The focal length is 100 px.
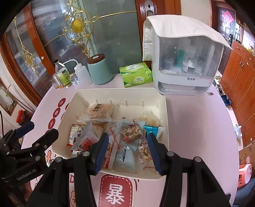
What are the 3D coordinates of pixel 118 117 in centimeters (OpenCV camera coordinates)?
(-3.3, 2.8, 33.7)

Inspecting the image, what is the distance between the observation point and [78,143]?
20.3 cm

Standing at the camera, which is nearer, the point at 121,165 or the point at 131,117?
the point at 121,165

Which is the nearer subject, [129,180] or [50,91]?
[129,180]

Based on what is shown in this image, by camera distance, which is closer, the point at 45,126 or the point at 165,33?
the point at 165,33

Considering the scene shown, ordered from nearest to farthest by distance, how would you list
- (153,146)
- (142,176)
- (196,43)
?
(153,146) → (142,176) → (196,43)

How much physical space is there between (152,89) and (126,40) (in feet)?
0.987

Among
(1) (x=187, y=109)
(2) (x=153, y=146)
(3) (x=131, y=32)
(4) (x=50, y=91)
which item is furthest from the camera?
(4) (x=50, y=91)

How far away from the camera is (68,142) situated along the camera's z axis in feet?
0.898

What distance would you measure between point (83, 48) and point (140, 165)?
22.94 inches

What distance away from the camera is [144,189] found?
0.192 meters

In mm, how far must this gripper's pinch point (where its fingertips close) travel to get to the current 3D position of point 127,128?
114

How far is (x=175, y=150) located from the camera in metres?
0.244

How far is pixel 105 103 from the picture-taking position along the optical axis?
36.6 centimetres

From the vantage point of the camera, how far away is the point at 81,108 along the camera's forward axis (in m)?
0.352

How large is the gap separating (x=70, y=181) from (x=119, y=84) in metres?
0.449

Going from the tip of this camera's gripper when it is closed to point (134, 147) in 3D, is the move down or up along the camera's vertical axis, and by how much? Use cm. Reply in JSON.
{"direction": "down", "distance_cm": 5.7}

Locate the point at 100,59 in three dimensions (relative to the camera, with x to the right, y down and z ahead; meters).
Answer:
(-0.121, -0.221, 0.374)

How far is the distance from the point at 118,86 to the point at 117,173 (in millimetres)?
356

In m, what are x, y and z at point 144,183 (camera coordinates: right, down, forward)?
(0.043, 0.199, 0.204)

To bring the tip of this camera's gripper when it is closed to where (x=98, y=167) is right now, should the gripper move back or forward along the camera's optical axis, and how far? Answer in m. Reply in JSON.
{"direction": "back", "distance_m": 0.063}

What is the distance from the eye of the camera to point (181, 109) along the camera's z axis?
321 mm

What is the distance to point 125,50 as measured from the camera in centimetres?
43.2

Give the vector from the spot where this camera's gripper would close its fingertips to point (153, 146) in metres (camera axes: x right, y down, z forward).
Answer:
(0.023, -0.001, -0.044)

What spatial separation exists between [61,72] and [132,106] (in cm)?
46.2

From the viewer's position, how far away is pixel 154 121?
0.280 metres

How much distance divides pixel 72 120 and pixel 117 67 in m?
0.377
